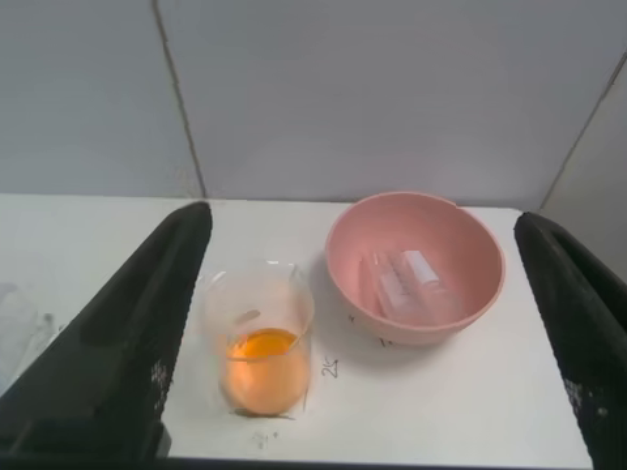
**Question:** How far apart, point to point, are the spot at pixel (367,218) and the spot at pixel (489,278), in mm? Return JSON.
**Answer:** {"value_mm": 122}

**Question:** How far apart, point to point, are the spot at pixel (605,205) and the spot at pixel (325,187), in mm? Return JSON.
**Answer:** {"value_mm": 328}

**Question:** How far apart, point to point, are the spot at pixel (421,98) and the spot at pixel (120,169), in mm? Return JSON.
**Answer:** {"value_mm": 333}

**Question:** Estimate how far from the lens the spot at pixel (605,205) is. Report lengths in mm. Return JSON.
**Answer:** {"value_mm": 482}

